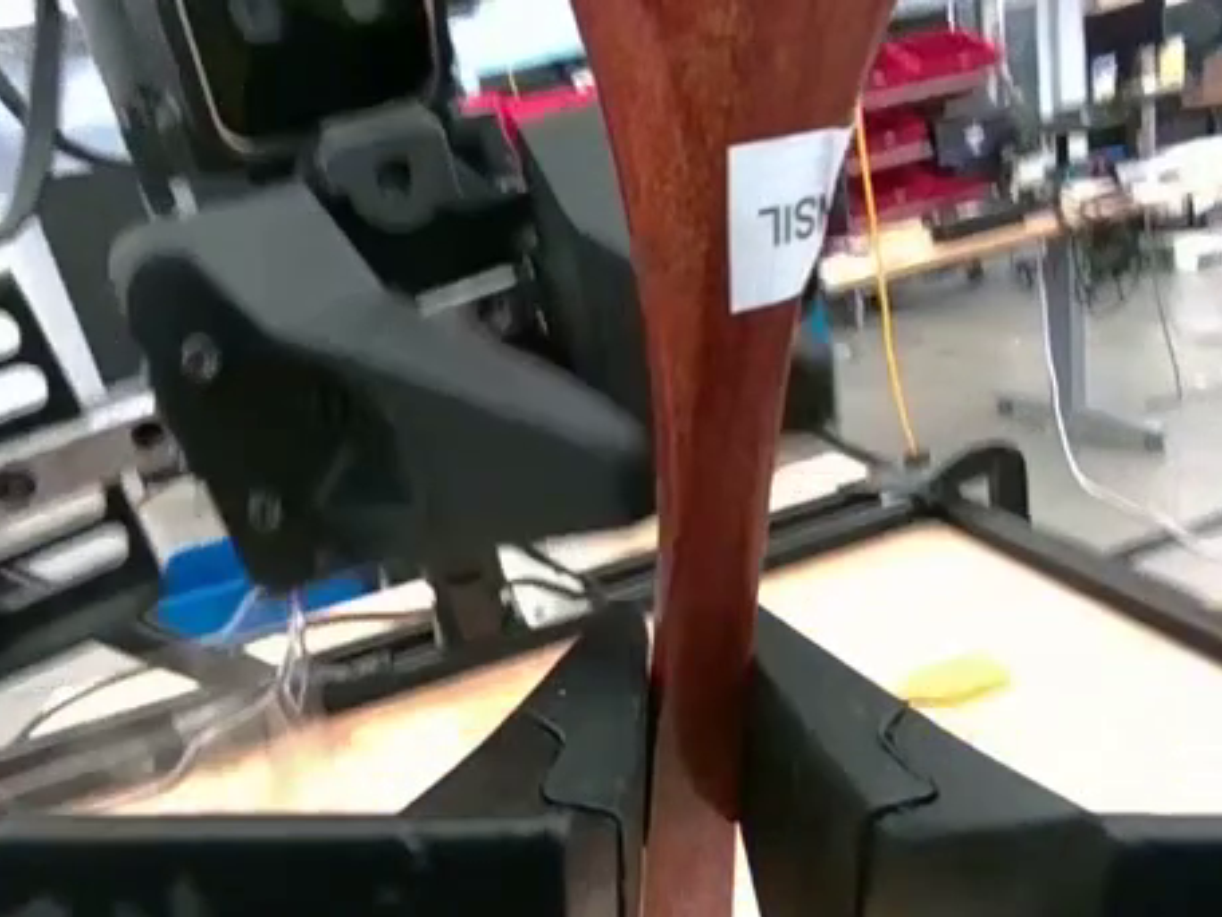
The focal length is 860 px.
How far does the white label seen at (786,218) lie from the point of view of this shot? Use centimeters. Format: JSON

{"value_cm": 6.8}

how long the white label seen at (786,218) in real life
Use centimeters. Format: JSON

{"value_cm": 1.2}

